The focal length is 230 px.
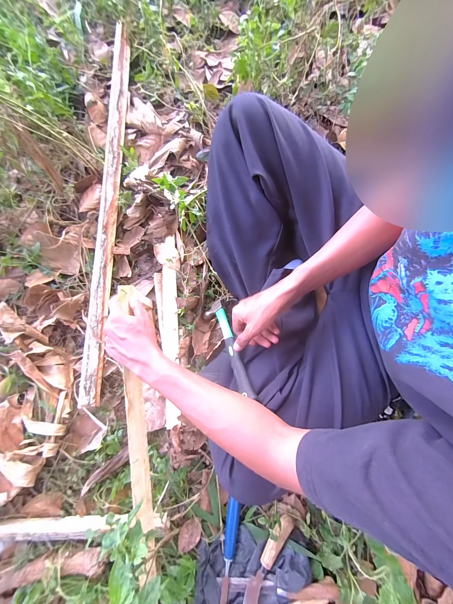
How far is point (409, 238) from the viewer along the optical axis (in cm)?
26.0

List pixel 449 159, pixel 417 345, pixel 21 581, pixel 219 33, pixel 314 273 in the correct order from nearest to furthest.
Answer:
pixel 449 159 → pixel 417 345 → pixel 314 273 → pixel 21 581 → pixel 219 33

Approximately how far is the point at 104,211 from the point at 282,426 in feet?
1.991

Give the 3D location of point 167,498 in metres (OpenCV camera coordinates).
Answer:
(-0.124, 0.414, 0.489)

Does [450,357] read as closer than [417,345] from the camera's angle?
Yes

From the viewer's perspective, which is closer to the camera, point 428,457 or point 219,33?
point 428,457

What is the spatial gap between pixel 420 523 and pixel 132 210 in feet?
2.211

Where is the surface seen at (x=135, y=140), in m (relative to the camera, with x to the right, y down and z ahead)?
(-0.245, -0.434, 0.622)

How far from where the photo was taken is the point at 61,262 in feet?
1.894

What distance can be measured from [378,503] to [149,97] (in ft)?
2.988

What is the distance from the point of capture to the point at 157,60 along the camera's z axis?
0.594 metres

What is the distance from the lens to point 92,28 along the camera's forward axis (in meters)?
0.688

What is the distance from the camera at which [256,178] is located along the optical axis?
15.11 inches

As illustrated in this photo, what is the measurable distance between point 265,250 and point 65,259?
493 millimetres

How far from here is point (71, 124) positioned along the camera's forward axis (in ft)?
1.914

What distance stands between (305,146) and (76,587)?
0.903m

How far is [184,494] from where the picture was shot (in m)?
0.485

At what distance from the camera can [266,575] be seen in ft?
1.395

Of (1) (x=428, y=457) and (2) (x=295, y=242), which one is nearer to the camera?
(1) (x=428, y=457)

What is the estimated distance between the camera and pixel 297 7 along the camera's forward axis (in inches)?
20.11

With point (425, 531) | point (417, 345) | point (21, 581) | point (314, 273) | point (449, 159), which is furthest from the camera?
point (21, 581)

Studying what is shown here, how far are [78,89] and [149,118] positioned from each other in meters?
0.262

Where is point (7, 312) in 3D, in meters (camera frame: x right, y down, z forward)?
(-0.487, 0.024, 0.515)
